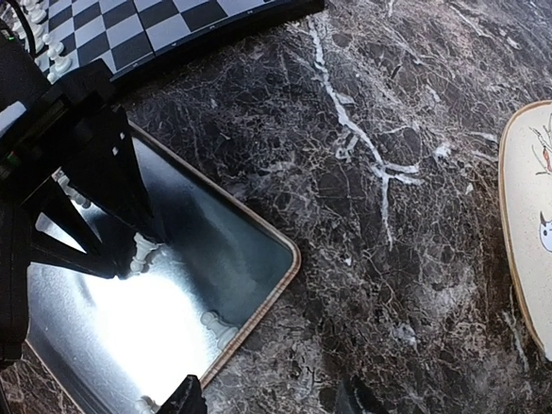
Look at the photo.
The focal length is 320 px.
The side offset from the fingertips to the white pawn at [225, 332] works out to 26 mm left.
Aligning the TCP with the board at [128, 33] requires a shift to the left.
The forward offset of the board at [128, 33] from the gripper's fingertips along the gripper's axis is 206 mm.
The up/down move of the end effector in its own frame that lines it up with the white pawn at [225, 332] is 42 mm down.
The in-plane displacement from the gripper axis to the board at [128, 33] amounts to 119 mm left and 139 mm up.
